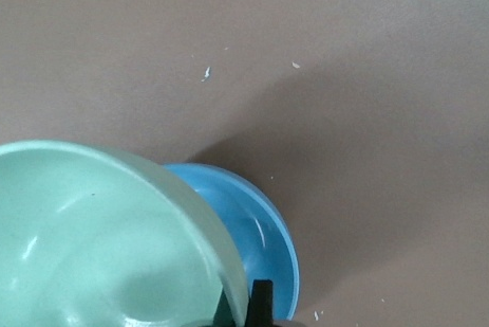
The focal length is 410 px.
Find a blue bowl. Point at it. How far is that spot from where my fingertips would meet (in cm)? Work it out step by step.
Where the fingertips would meet: at (248, 302), depth ≈ 16.4 cm
Blue bowl: at (255, 224), depth ≈ 26.5 cm
Ahead = object depth - fingertip depth = 26.5 - 16.4 = 10.1 cm
Right of the fingertips ≈ -0.2 cm
Down from the fingertips ≈ -1.3 cm
Distance = sqrt(ahead^2 + right^2 + down^2) = sqrt(10.1^2 + (-0.2)^2 + (-1.3)^2) = 10.2 cm
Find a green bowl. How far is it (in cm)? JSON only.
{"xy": [74, 247], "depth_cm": 18.8}
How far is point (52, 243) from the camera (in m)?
0.183
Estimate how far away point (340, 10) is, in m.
0.246
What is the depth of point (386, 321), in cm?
28.1
